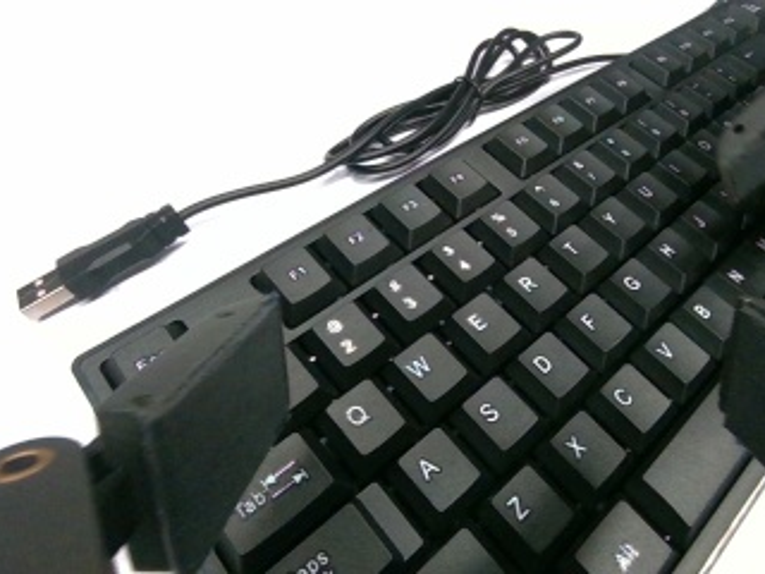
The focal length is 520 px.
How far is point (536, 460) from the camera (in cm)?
11.8
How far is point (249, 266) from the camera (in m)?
0.138
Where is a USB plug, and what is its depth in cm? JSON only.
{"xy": [101, 264], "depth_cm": 14.2}
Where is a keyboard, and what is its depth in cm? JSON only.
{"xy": [510, 297], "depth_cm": 14.1}
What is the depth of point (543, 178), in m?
0.164
